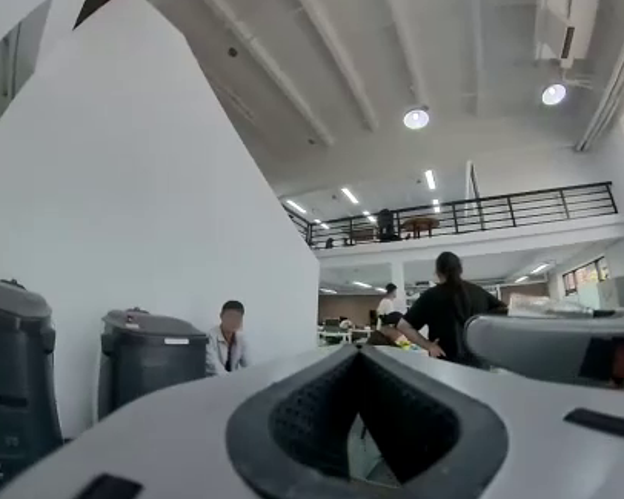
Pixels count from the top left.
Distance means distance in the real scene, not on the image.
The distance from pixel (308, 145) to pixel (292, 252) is 460 centimetres.
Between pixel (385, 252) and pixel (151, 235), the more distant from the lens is pixel (385, 252).
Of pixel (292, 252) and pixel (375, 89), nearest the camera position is pixel (292, 252).
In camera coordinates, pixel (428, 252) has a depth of 449 centimetres.
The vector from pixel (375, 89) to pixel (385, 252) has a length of 390 centimetres.
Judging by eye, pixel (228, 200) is 231 centimetres from the camera.
